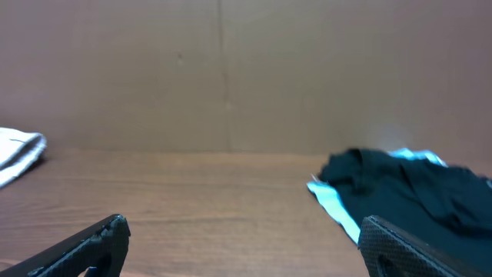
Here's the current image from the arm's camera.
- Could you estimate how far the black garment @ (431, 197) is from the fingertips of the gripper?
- approx. 41.2 cm
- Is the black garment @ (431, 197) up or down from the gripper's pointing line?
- down
